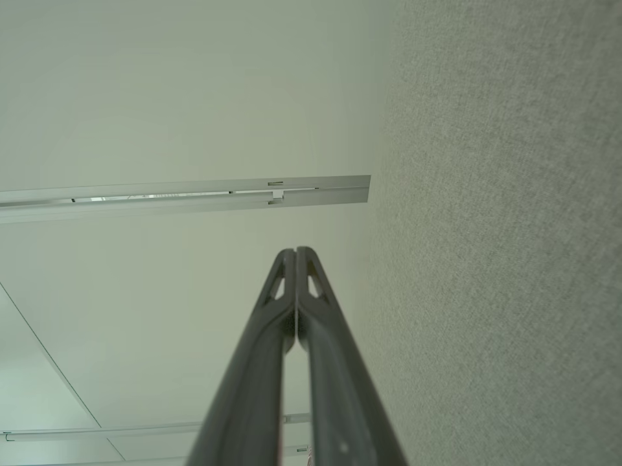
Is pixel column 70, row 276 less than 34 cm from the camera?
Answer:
No
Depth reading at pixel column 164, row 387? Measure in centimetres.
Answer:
Approximately 105.8 cm
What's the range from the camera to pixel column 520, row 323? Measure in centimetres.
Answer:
Approximately 16.9 cm
